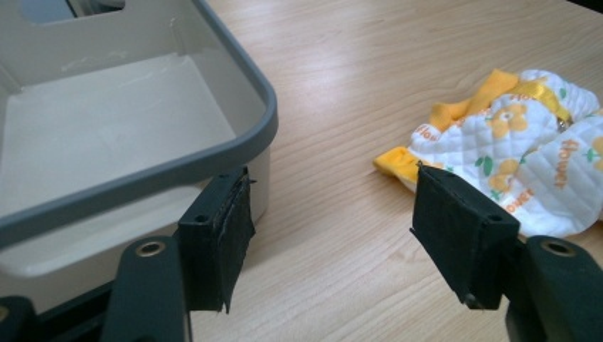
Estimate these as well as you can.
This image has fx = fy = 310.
the surface at column 10, row 84 z-depth:
11.5 inches.
farther from lens, the surface at column 374, row 260 or the surface at column 24, row 101:
The surface at column 24, row 101.
the surface at column 36, row 185 distance to camera:
9.2 inches.
distance from camera to the surface at column 94, row 66:
12.7 inches.
